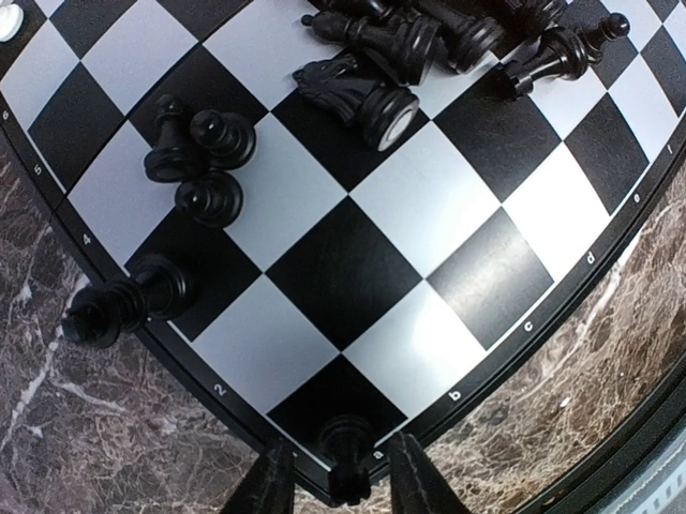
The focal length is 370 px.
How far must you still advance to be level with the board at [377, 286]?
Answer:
26 mm
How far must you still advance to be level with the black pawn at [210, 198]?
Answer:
15 mm
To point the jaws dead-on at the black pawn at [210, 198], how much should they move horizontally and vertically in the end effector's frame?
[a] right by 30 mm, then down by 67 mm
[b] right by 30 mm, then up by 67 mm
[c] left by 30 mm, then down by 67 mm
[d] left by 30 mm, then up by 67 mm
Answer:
d
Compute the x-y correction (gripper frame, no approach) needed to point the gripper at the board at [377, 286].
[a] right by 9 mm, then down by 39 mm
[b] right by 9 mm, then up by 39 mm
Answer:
b
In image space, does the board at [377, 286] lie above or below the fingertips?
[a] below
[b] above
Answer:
b
